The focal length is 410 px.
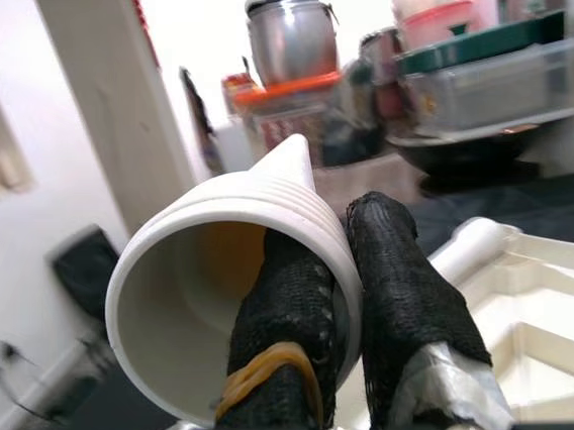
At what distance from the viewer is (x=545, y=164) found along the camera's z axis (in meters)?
0.877

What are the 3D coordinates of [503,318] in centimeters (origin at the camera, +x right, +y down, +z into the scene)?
(21.7, 10.4, 39.8)

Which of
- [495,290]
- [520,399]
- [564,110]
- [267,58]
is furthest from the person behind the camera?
[267,58]

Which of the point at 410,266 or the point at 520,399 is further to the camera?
the point at 520,399

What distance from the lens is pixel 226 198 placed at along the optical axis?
0.231ft

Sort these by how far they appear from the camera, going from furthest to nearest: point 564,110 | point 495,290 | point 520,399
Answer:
point 564,110
point 495,290
point 520,399

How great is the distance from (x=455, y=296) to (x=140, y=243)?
0.053 m

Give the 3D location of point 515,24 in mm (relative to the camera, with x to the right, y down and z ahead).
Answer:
(449, -373, 778)

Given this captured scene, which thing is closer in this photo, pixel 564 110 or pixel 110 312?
pixel 110 312

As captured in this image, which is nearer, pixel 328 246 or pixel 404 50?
pixel 328 246

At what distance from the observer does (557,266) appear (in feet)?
1.344

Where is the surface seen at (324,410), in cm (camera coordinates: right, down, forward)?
(0.7, 3.3, 6.9)

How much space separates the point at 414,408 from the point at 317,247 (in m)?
0.031

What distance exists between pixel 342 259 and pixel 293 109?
113.5cm

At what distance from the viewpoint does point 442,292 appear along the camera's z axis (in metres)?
0.065

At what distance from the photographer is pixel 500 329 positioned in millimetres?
381

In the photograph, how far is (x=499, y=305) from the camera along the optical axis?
41.6 centimetres

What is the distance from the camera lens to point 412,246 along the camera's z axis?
0.071 meters

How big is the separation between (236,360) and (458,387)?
0.036m

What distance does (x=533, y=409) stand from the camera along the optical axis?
0.888 ft

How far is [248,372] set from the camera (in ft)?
0.218

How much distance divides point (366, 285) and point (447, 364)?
0.018 m

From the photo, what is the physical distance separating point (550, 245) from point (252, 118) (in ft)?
2.925
